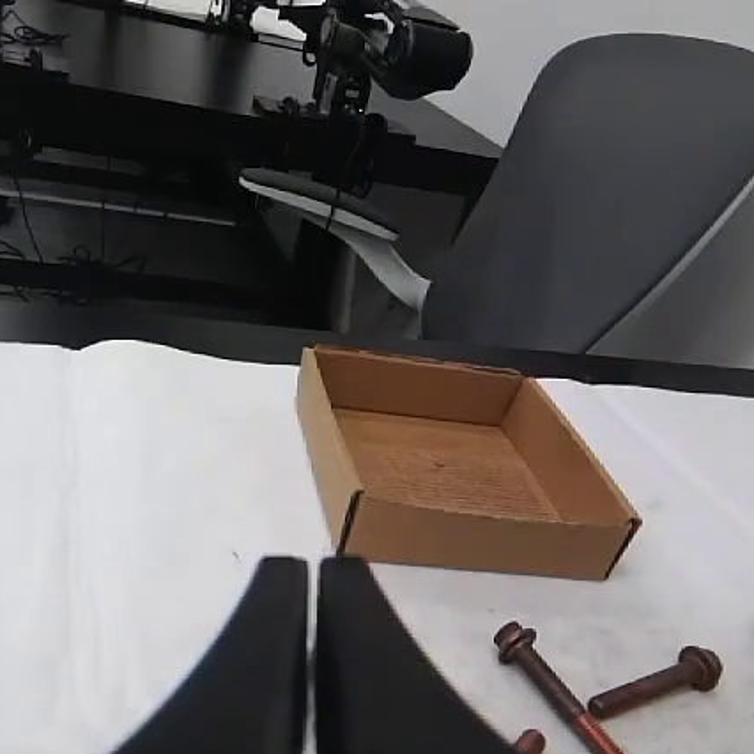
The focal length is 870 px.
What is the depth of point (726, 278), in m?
1.050
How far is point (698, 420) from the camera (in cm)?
66.5
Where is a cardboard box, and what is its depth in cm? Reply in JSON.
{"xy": [450, 464], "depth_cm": 51.8}
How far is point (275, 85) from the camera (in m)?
1.547
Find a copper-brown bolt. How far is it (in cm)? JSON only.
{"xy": [512, 638], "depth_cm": 37.6}
